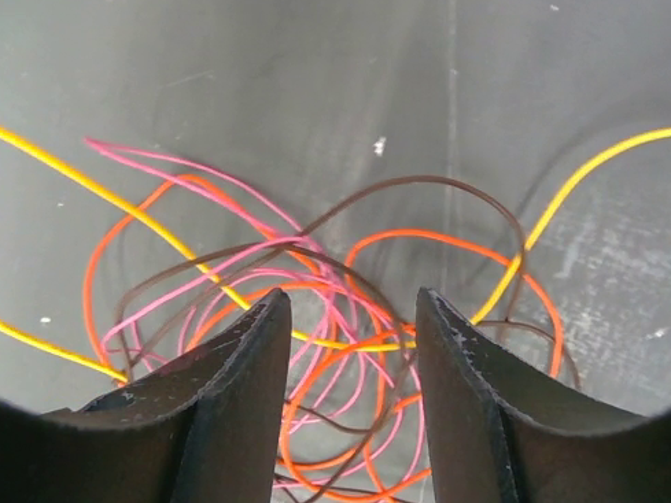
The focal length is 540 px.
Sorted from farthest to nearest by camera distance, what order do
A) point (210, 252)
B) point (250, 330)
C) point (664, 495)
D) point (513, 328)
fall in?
1. point (210, 252)
2. point (513, 328)
3. point (250, 330)
4. point (664, 495)

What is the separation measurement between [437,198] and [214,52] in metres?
0.093

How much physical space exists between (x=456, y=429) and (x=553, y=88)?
122 millimetres

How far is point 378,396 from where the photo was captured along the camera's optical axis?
8.11 inches

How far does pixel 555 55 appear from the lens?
0.534ft

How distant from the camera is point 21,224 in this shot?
0.736 feet

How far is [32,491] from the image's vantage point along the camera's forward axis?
0.127ft

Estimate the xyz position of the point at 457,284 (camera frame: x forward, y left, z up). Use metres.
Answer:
(0.188, -0.043, -0.011)

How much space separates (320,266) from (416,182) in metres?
0.047

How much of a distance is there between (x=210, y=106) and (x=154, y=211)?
0.047m

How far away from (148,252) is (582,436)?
0.196 m

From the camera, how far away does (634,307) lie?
17.6 cm

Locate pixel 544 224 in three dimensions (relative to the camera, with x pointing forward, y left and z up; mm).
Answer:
(176, -70, 9)

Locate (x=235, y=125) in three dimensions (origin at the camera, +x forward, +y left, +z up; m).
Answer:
(0.193, 0.036, 0.045)

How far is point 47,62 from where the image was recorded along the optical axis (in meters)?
0.204

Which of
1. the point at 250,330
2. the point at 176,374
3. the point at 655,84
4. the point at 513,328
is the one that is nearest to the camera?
the point at 176,374

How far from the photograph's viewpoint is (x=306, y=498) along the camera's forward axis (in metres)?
0.225

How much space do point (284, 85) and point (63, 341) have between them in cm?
14.4

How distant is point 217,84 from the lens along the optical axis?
0.627ft

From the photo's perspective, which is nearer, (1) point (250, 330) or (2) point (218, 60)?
(1) point (250, 330)

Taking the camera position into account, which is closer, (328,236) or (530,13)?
(530,13)

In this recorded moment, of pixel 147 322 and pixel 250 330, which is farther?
pixel 147 322

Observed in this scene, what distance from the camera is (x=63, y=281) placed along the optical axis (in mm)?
226
